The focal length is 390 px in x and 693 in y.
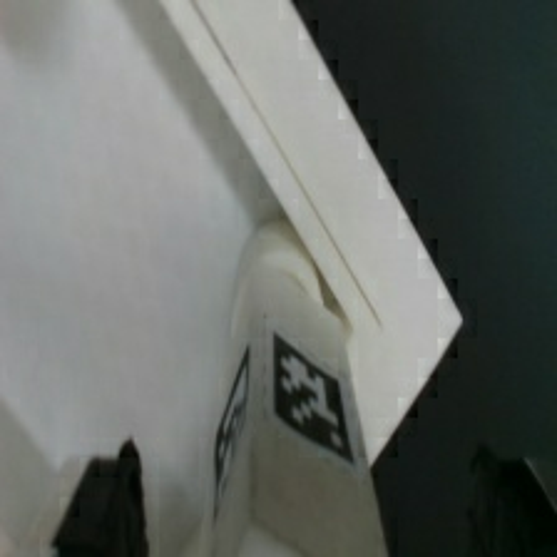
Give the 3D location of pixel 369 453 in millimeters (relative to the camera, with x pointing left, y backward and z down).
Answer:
(-32, -144, 37)

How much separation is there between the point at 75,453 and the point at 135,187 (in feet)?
0.239

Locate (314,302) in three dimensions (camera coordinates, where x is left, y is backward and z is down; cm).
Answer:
(-1.0, -12.4, 0.5)

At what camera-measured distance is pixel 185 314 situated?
0.530 feet

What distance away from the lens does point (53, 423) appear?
0.551 ft

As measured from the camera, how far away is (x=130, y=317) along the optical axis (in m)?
0.161

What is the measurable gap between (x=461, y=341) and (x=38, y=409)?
18.1 centimetres

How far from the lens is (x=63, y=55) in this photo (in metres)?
0.144

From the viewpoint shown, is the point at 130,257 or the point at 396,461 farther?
the point at 396,461

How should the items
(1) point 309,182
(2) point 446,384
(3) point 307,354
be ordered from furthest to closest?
(2) point 446,384 → (1) point 309,182 → (3) point 307,354

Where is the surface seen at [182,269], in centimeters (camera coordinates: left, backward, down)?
(4.0, -15.8, -0.1)

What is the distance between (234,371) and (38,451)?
11.4cm

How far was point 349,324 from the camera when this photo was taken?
0.137 m

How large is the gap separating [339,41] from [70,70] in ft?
0.326

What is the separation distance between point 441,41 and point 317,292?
0.240 ft

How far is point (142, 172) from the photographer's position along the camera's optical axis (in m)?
0.152

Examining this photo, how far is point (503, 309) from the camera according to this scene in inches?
6.60

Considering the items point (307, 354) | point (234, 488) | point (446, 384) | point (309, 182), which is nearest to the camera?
point (234, 488)

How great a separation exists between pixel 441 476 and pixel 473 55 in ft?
0.339

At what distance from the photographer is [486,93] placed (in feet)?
0.500

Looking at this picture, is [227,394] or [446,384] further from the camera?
[446,384]

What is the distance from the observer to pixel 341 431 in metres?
0.094
